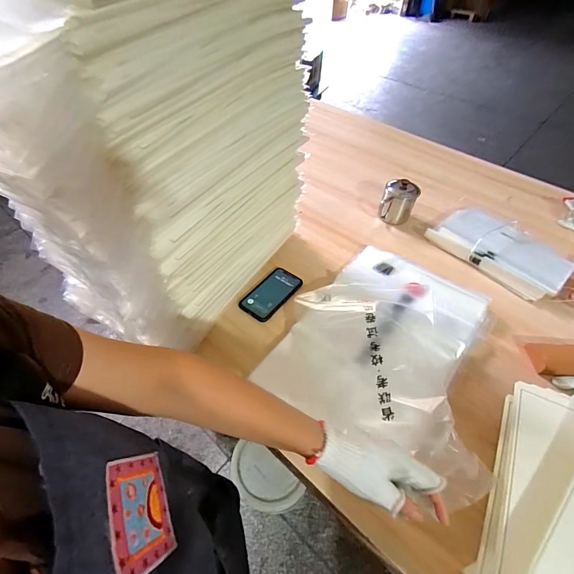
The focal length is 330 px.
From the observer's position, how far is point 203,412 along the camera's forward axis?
37.5cm

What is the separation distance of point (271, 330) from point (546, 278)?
2.081 feet

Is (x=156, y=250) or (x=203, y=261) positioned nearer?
(x=156, y=250)

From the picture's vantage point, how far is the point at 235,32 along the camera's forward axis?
0.38 meters

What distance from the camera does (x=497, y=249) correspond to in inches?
32.62

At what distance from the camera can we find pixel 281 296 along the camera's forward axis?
0.73 m

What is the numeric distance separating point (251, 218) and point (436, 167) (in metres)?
0.77

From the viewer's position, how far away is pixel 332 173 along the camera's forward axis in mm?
1110

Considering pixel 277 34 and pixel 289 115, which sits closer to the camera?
pixel 277 34

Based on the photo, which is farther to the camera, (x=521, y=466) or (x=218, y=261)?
(x=218, y=261)

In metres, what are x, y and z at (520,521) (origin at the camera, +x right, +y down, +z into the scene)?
(0.276, 0.279, 0.402)

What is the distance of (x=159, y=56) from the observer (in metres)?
0.30

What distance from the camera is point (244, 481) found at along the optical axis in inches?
40.52

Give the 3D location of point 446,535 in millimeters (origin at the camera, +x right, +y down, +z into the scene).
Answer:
(226, 354, 477)

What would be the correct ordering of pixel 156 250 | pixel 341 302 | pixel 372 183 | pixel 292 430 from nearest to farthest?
pixel 292 430 → pixel 156 250 → pixel 341 302 → pixel 372 183

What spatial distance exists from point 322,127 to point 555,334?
1.00 meters

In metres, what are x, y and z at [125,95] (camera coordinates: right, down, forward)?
(-0.147, -0.173, 0.296)

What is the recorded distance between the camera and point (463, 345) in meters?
0.66

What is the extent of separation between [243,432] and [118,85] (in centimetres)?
37.0

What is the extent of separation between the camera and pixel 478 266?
32.33 inches

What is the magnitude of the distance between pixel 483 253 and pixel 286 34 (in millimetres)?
648

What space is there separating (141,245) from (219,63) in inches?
9.10

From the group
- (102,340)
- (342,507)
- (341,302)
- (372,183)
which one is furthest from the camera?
(372,183)
